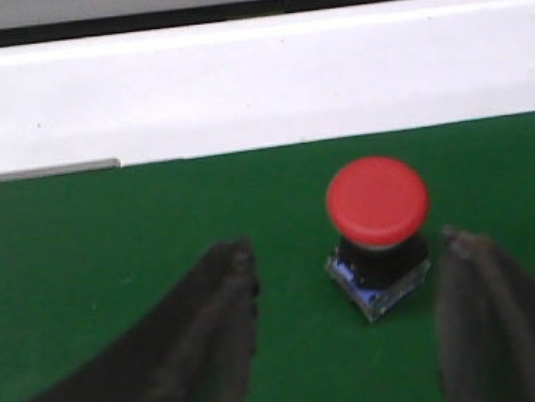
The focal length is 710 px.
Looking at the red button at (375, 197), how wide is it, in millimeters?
Close to 40 millimeters.

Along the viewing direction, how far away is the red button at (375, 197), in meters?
I'd estimate 0.28 meters.

